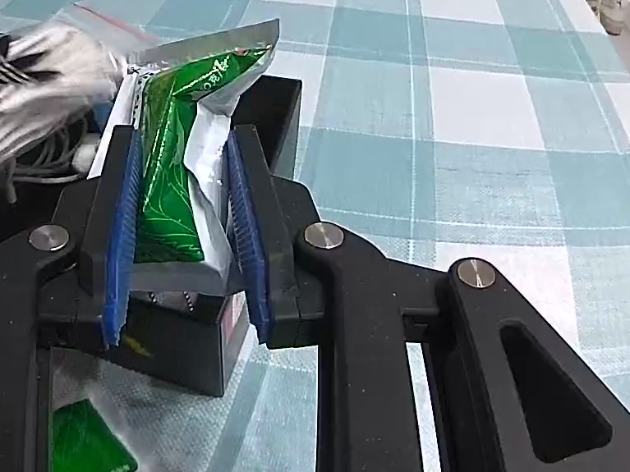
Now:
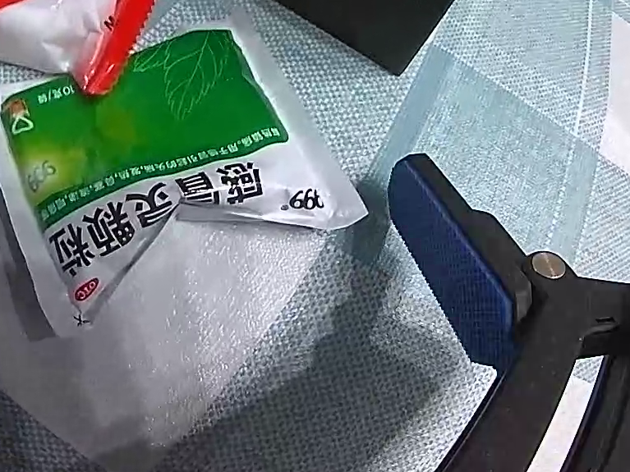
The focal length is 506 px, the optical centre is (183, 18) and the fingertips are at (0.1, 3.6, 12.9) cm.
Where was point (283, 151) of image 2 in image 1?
out of view
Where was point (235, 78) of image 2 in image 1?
[94, 434]
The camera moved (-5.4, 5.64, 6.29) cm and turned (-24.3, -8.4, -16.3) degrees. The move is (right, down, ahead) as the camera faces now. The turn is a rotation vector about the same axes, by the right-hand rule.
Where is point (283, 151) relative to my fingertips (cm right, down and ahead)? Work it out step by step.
In image 1: out of view, so can't triangulate
Depth by eye ≈ 11.2 cm
Right of the camera ≈ 2.3 cm
Down from the camera ≈ 3.1 cm
Offset = (right, down, depth) - fingertips = (2.3, 3.1, 11.2) - (0.1, 3.6, 12.9) = (2.2, -0.5, -1.7) cm
Between the fingers? maybe
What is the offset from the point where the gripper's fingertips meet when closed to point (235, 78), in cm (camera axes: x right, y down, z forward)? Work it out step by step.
In image 1: (94, 434)
Lens distortion: too large to triangulate
Depth by eye ≈ 12.6 cm
Right of the camera = (x - centre x) · depth / focal length = (235 - 183) · 12.6 / 506 = 1.3 cm
Down from the camera = (y - centre y) · depth / focal length = (78 - 18) · 12.6 / 506 = 1.5 cm
Offset = (right, down, depth) - fingertips = (1.3, 1.5, 12.6) - (0.1, 3.6, 12.9) = (1.2, -2.1, -0.3) cm
Between the fingers? no
